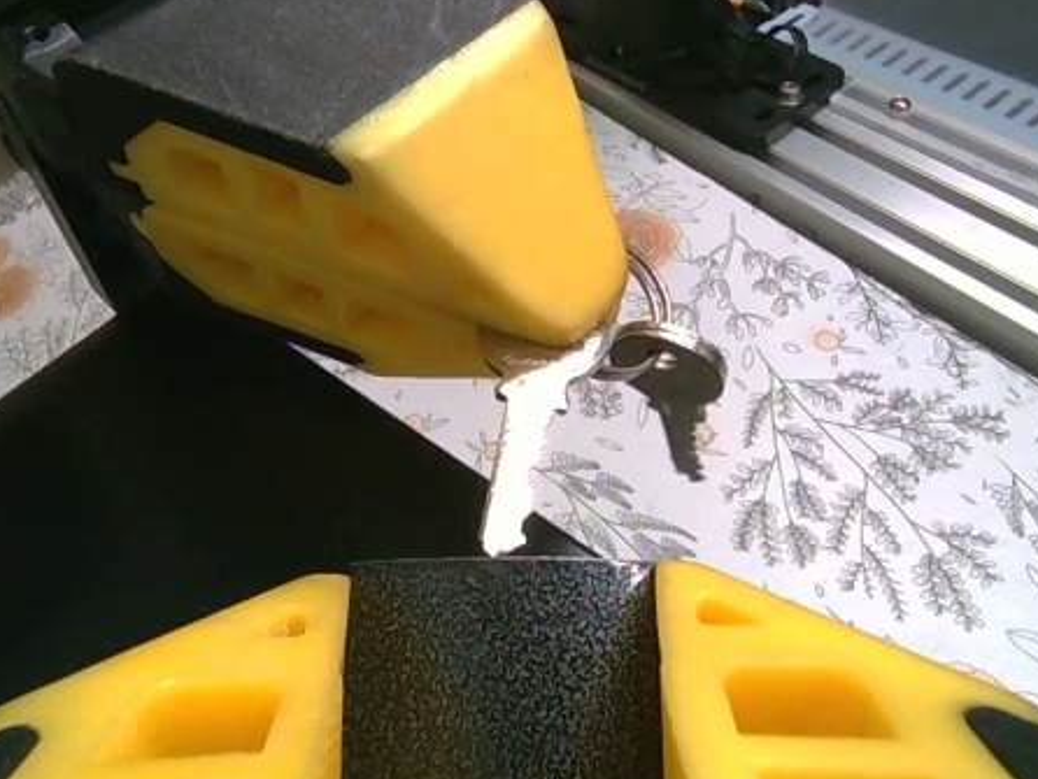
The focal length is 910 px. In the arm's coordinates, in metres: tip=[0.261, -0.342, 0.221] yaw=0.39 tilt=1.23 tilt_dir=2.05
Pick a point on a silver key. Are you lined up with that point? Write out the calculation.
Silver key: pixel (536, 375)
Going straight down, the gripper lands at: (497, 616)
Offset right in the image ≈ 0.005 m
Offset up in the image ≈ 0.029 m
Image right, in the arm's axes = (cos(yaw), sin(yaw)) = (cos(0.39), sin(0.39)) = (0.925, 0.380)
Image up, in the arm's axes = (-sin(yaw), cos(yaw)) = (-0.380, 0.925)
Move = offset right × image right + offset up × image up = 0.005 × (0.925, 0.380) + 0.029 × (-0.380, 0.925) = (-0.006, 0.029) m
Goal = tip + move = (0.261, -0.342) + (-0.006, 0.029) = (0.255, -0.313) m
Length of the move = √((-0.006)² + 0.029²) = 0.030 m
Lined up (within 0.02 m)? 0.030 ≥ 0.02, so no
